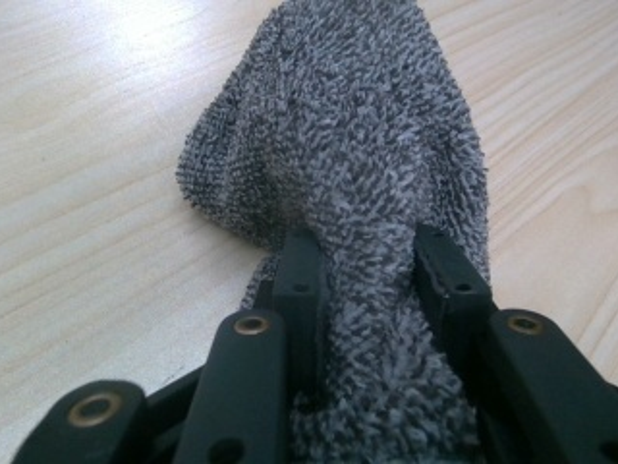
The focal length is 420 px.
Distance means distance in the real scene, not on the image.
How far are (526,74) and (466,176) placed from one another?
0.153m

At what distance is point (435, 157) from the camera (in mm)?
91

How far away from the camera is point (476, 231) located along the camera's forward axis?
9.3 cm

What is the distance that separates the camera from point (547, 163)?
0.178 meters

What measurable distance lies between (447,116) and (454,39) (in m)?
0.150

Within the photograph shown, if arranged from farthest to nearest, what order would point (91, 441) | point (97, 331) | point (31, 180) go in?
point (31, 180) → point (97, 331) → point (91, 441)

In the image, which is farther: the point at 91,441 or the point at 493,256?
the point at 493,256

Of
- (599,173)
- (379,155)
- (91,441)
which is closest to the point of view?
(91,441)

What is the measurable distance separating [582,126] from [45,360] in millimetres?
232

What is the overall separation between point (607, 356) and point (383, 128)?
0.393 ft

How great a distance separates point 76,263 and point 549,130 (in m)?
0.199

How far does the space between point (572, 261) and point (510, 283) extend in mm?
30

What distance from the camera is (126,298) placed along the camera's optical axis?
128mm

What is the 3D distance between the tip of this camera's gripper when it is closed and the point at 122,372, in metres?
0.073

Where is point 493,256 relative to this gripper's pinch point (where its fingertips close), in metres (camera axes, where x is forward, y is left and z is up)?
(0.038, -0.054, -0.001)

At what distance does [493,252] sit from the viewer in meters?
0.152

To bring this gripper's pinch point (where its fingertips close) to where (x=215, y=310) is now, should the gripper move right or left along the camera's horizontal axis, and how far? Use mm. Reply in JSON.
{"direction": "left", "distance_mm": 42}

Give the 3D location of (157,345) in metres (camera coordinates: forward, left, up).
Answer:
(0.123, 0.044, -0.033)

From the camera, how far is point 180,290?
0.131 m

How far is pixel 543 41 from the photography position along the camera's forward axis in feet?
0.730

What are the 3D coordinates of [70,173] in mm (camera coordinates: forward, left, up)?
(146, 82, 20)

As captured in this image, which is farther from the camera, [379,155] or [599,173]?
[599,173]

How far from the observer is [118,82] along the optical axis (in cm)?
16.9

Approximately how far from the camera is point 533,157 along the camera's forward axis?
179 millimetres

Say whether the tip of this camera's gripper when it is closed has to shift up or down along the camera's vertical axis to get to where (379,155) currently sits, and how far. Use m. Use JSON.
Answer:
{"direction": "up", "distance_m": 0.023}

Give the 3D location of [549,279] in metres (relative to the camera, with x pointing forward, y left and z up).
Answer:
(0.149, -0.088, -0.017)

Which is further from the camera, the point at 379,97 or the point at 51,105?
the point at 51,105
